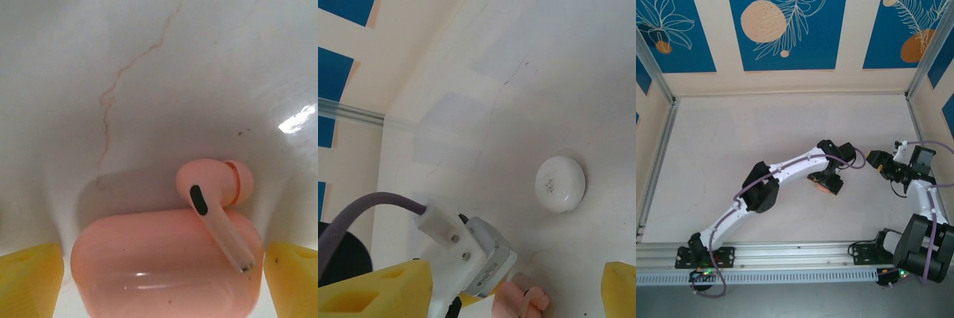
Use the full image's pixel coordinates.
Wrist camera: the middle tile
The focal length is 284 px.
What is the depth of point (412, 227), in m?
0.553
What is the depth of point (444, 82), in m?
0.523
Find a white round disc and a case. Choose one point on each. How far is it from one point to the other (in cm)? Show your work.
White round disc: pixel (560, 184), depth ≈ 22.8 cm
Case: pixel (513, 310), depth ≈ 25.1 cm
Difference in the image plane ≈ 12.0 cm
Depth difference = 25.1 - 22.8 = 2.3 cm
Straight-line distance = sqrt(difference in the image plane^2 + depth difference^2) = sqrt(12.0^2 + 2.3^2) = 12.2 cm
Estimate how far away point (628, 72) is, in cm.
21.7
